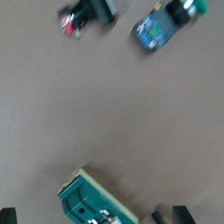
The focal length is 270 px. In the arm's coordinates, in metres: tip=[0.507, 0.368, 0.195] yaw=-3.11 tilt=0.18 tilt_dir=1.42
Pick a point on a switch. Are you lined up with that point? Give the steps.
Switch: at (97, 208)
Spot straight below the gripper: (107, 118)
Error right in the image ~ -0.012 m
Error up in the image ~ -0.106 m
Image right, in the arm's axes = (cos(yaw), sin(yaw)) = (cos(-3.11), sin(-3.11)) = (-1.000, -0.032)
Image up, in the arm's axes = (-sin(yaw), cos(yaw)) = (0.032, -1.000)
Move = error right * image right + error up * image up = -0.012 * (-1.000, -0.032) + (-0.106) * (0.032, -1.000) = (0.009, 0.106) m
Target = tip + move = (0.507, 0.368) + (0.009, 0.106) = (0.516, 0.474) m
Length of the move = sqrt(0.009**2 + 0.106**2) = 0.106 m
Lined up (within 0.02 m)? 0.106 >= 0.02, so no
